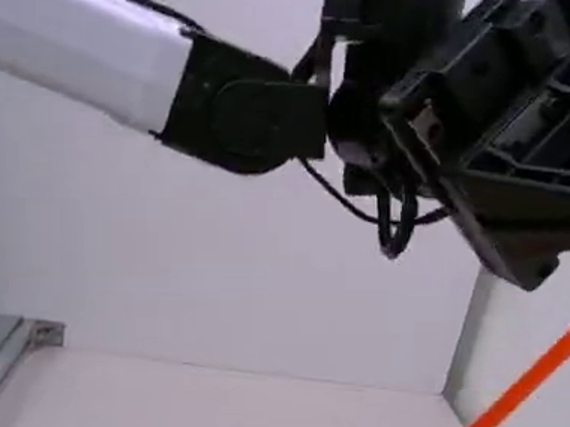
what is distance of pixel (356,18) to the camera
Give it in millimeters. 283 millimetres
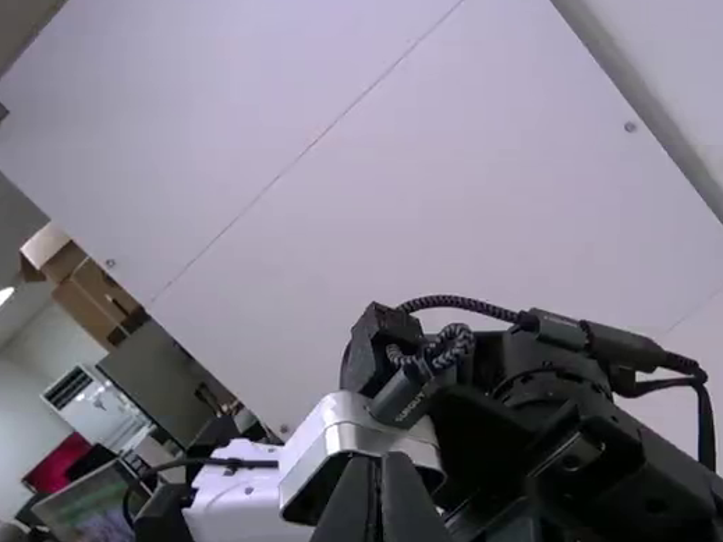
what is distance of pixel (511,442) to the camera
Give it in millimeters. 175 millimetres
